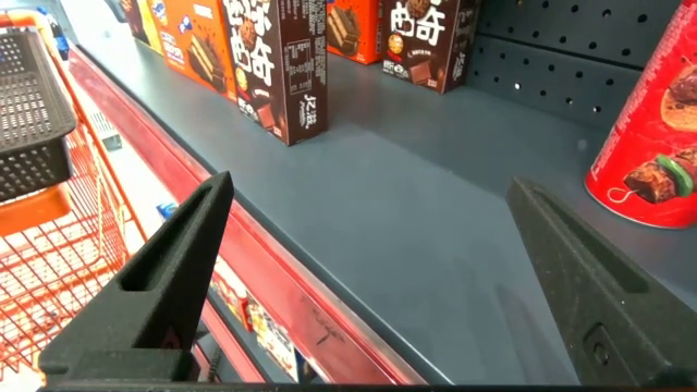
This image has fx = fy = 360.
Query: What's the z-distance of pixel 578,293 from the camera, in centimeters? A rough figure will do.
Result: Depth: 9 cm.
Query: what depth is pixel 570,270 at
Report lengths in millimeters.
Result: I'd estimate 90 mm.
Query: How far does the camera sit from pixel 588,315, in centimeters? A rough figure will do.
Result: About 8 cm.
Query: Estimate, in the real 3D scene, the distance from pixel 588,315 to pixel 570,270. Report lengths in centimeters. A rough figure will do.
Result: They're about 1 cm apart.
